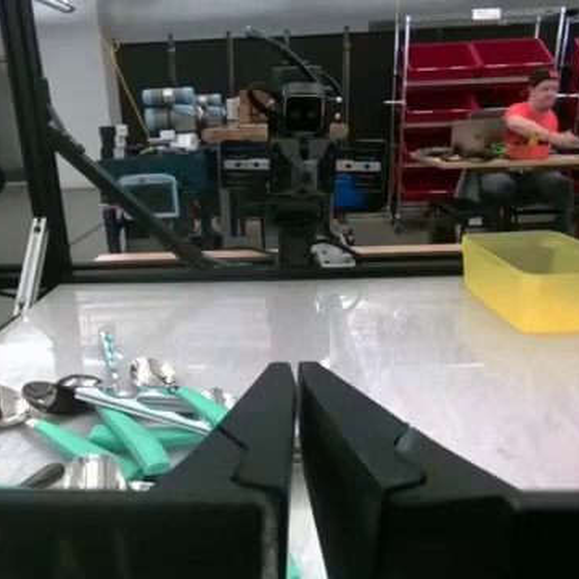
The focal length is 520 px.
Question: Please indicate whether the robot's gripper is to the left or right of the teal handle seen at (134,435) in the image.
Answer: Right

Question: Would the fingertips stop short of the teal handle with the gripper advancing 40 cm? (Y/N)
Answer: N

